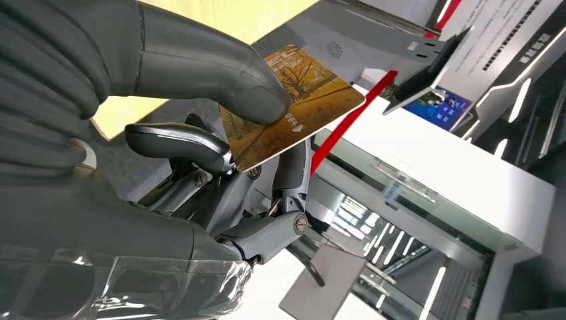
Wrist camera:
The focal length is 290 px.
**Question:** What's the depth of the point at 480,27 in this frame? Roughly is fine. Tell me briefly.
**Answer:** The camera depth at the point at 480,27 is 6.7m.

**Question:** What's the depth of the point at 533,43 in this frame? Roughly is fine. Tell me briefly.
**Answer:** The point at 533,43 sits 6.3m from the camera.

**Question:** Report the depth value at the point at 484,215. Roughly is fine. Use a full sentence.
**Answer:** Relative to the camera, the point at 484,215 sits at a depth of 3.0m.

**Question:** How far does the camera sit from the point at 456,255? Roughly is fine. Use a full sentence.
**Answer:** The distance between the lens and the point at 456,255 is 3.7m.

**Question:** In terms of distance to the camera, which is greater: the point at 455,95 or the point at 498,21? Use a full sentence.
**Answer:** Of the point at 455,95 and the point at 498,21, the camera is farther from the point at 455,95.

**Question:** How much distance separates the camera from the point at 394,188? Roughly is fine. Use a full sentence.
**Answer:** The distance between the lens and the point at 394,188 is 3.5m.

**Question:** Using depth, how far is the point at 498,21 from the point at 456,255? Roughly is fine. Use a full sentence.
**Answer:** The actual distance between the point at 498,21 and the point at 456,255 is close to 5.8m.

